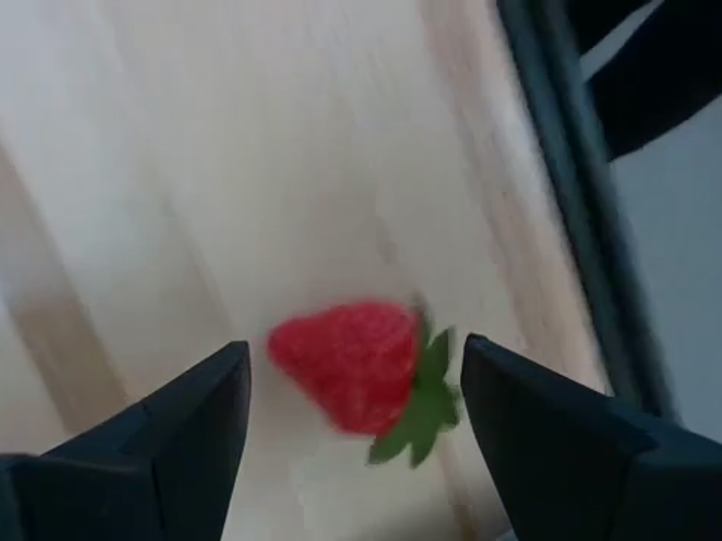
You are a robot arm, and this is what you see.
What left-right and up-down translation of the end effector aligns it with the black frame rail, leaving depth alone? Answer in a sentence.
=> To point right at the black frame rail, I need to shift 7.1 centimeters right and 2.7 centimeters up.
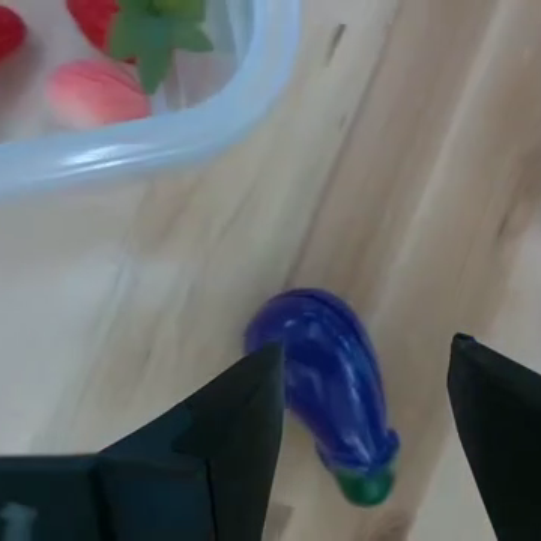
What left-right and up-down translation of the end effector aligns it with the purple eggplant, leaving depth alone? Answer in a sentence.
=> To point right at the purple eggplant, I need to shift 0.8 centimeters left and 2.0 centimeters down.
